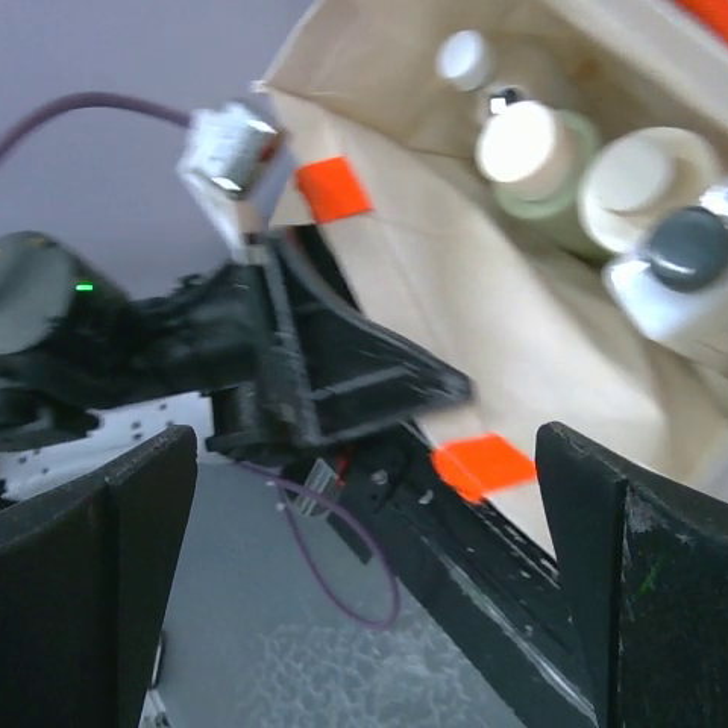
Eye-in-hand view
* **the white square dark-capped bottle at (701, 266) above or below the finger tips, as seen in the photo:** above
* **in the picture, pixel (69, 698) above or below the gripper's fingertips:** below
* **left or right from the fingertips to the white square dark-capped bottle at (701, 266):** right
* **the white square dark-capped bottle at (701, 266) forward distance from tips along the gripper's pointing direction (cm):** 10.6
